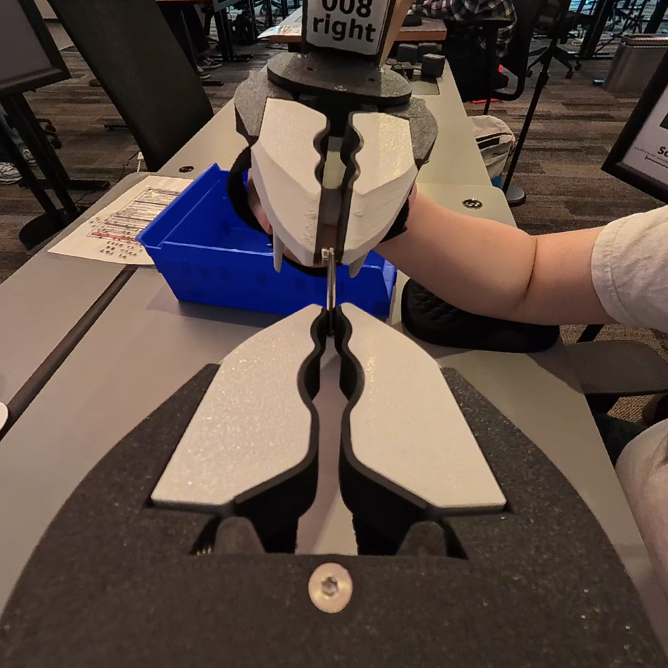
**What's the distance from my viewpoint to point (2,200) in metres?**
2.21

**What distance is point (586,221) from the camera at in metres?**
1.89

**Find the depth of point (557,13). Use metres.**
3.27

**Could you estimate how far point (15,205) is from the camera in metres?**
2.17

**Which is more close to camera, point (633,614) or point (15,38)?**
point (633,614)

